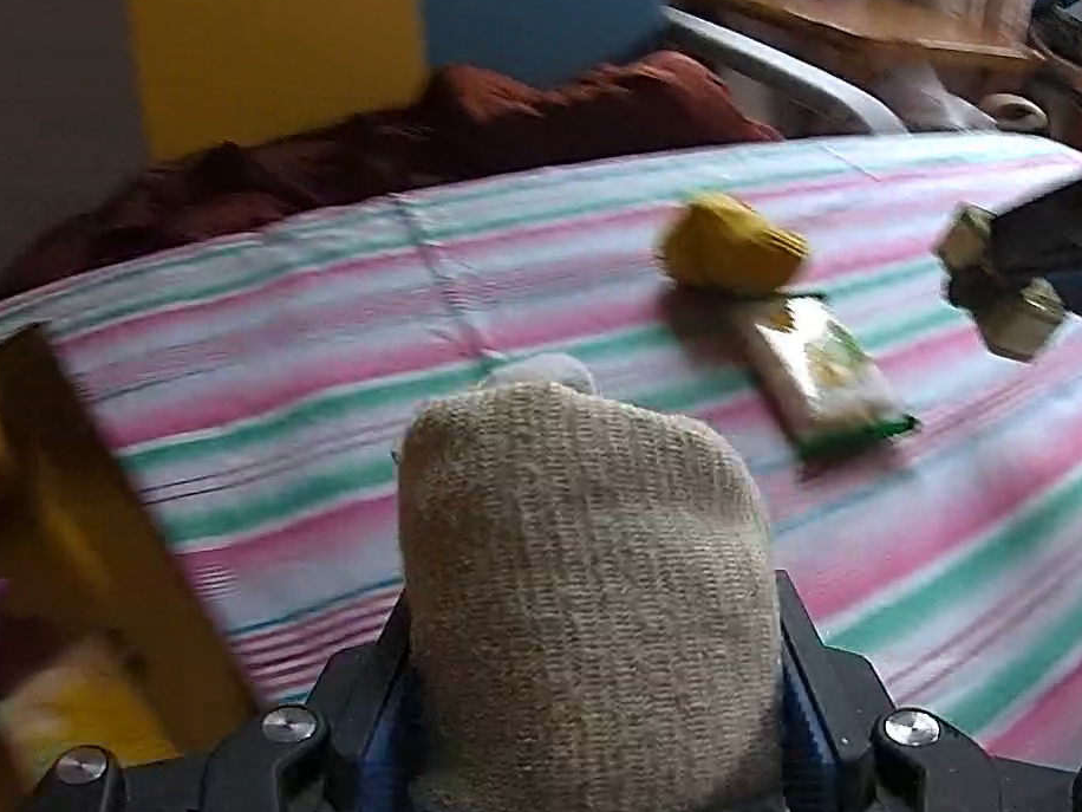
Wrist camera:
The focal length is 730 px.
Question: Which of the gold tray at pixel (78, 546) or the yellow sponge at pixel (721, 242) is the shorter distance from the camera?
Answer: Pretty sure it's the gold tray.

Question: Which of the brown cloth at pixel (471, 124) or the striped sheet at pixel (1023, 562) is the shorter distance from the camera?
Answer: Pretty sure it's the striped sheet.

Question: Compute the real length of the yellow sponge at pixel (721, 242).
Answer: Best guess, 6.5 centimeters.

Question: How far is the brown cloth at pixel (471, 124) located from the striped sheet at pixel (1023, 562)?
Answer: About 62.8 centimeters.

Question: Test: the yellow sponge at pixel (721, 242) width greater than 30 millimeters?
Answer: yes

